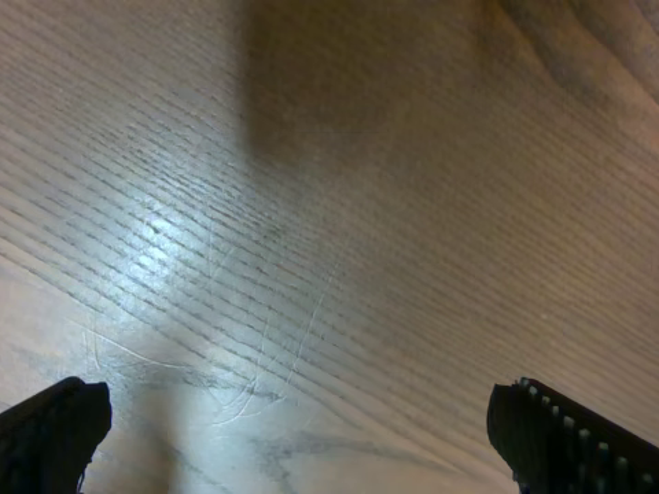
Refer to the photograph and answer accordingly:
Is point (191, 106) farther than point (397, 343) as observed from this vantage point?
No

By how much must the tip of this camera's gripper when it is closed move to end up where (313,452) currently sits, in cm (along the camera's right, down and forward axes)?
(-0.2, 7.4, 13.8)

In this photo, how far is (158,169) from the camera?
6.83 inches

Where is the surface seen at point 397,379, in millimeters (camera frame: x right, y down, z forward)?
(33, 65, 221)

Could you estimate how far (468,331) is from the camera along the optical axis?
21.5cm

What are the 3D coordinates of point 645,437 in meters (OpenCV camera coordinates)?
(0.171, 0.103, 0.250)

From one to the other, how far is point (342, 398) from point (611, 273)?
13.8 centimetres

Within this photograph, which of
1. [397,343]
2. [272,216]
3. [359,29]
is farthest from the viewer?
[397,343]

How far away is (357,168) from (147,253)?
0.095 metres

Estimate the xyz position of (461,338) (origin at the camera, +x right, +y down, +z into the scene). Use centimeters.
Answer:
(6.2, 4.3, 21.6)

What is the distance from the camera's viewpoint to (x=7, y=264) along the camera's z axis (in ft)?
0.593

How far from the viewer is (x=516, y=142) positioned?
0.185 meters

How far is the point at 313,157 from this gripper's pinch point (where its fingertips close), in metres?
0.109

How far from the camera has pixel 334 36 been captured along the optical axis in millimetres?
163

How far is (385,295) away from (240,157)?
8.8 cm

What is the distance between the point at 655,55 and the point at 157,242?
0.211 meters

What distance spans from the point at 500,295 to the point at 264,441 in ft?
0.450

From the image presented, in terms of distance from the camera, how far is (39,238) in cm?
17.8

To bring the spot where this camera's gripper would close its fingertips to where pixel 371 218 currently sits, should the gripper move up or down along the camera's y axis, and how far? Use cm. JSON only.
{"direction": "up", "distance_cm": 4.6}

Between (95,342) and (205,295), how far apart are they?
5.7cm

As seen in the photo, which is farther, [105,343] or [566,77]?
[105,343]

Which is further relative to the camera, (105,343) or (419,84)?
(105,343)

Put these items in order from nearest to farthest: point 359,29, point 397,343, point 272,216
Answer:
1. point 359,29
2. point 272,216
3. point 397,343

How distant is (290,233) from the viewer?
189 millimetres

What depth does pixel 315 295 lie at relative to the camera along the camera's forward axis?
7.88 inches

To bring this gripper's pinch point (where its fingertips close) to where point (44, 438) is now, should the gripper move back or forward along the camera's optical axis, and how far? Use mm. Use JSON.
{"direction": "back", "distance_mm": 17}

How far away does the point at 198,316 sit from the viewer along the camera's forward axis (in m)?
0.198
